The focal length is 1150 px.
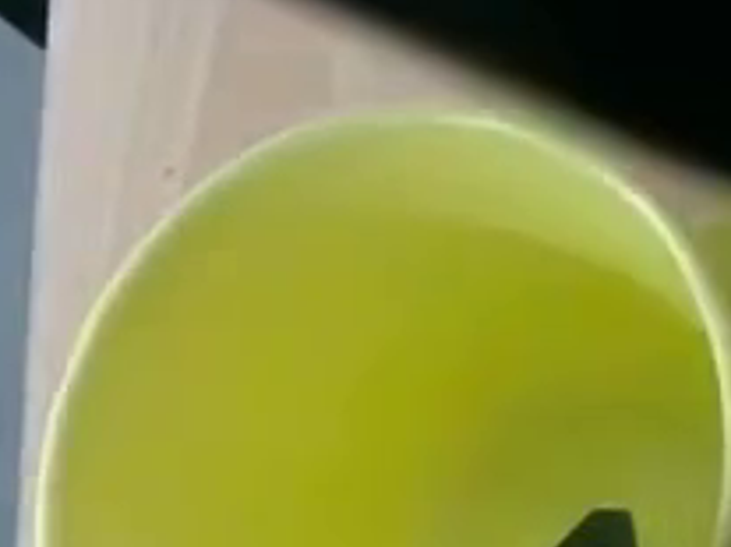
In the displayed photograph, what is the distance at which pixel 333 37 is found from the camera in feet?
0.88

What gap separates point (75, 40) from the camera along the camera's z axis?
0.30 meters

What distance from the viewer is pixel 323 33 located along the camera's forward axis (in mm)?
270

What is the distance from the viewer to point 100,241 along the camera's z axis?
0.28 meters

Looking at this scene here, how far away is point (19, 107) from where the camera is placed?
5.905 ft

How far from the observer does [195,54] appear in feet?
0.94

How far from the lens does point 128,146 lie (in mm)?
285
